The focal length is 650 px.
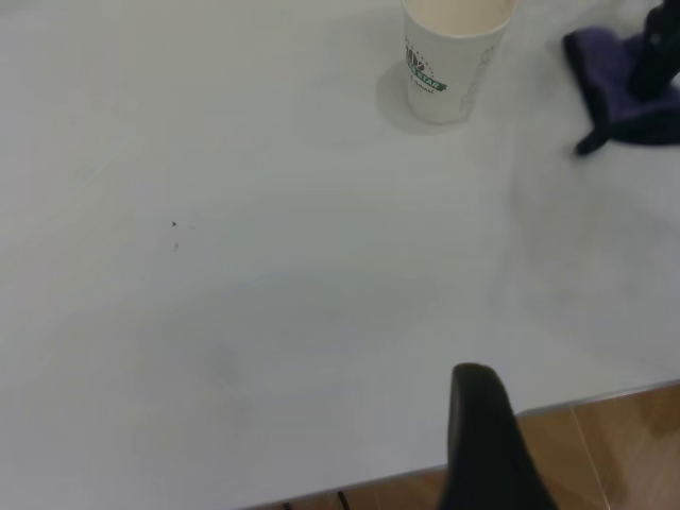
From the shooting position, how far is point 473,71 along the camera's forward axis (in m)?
0.50

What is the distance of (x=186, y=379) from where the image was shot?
0.49 meters

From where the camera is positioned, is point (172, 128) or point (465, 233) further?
point (172, 128)

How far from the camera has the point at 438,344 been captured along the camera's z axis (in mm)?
495

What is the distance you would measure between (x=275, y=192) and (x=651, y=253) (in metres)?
0.31

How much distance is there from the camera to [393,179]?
560 mm

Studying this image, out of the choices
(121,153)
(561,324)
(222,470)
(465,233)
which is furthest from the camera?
(121,153)

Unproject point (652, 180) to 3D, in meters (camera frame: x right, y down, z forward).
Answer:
(0.257, -0.070, 0.553)

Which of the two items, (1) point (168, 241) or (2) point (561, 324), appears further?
(1) point (168, 241)

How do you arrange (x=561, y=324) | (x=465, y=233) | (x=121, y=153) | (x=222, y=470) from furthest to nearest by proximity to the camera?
(x=121, y=153)
(x=465, y=233)
(x=561, y=324)
(x=222, y=470)

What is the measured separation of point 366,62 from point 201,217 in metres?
0.22

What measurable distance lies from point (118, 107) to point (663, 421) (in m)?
1.40

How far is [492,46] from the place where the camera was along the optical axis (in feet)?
1.56

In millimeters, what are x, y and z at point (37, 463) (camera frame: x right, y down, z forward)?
(-219, 142, 464)

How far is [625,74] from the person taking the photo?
56.5cm

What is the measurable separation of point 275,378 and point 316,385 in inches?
1.21

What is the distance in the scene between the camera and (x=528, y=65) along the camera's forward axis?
0.61 m

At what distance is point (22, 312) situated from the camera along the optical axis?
51.4 cm

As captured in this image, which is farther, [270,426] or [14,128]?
[14,128]

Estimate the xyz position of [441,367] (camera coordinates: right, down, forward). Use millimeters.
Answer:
(71, 78, 488)

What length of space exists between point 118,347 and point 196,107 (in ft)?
0.76

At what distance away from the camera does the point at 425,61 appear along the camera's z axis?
19.31 inches

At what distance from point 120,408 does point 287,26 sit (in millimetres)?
387
